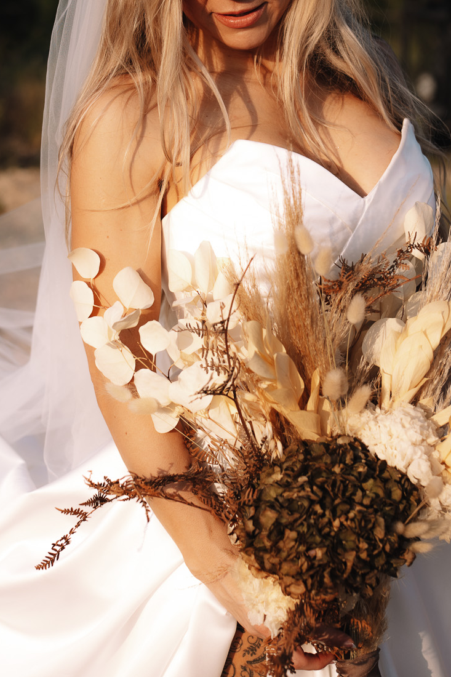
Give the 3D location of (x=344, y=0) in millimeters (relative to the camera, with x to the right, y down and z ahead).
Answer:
(274, -774, 2009)

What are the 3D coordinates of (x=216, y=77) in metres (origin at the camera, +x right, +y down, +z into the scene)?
(-0.02, -0.57, 1.92)

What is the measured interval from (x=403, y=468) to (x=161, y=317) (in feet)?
2.46

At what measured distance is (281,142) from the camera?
1.84 m

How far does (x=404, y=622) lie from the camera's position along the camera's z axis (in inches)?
71.0

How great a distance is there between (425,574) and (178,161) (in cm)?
96

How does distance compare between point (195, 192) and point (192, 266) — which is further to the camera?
point (195, 192)

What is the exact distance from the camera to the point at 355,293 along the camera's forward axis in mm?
1351

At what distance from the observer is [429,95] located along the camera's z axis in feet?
21.2

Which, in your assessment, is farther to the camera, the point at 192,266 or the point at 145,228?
the point at 145,228

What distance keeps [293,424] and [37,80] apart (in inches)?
405

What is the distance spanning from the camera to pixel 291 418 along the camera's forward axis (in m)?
1.32

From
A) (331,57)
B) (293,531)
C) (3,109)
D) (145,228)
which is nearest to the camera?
(293,531)

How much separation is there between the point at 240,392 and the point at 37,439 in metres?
1.01

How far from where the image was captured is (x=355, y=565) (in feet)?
4.18

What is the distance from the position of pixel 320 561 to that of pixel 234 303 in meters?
0.38

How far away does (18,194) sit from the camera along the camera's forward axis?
788 cm

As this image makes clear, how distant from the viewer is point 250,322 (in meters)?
1.27

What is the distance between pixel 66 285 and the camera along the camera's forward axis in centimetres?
210

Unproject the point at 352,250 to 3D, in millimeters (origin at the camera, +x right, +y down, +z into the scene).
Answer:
(240, -165, 1698)

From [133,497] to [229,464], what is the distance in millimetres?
154

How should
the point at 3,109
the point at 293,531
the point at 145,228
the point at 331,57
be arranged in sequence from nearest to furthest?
1. the point at 293,531
2. the point at 145,228
3. the point at 331,57
4. the point at 3,109

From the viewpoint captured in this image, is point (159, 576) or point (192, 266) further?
point (159, 576)
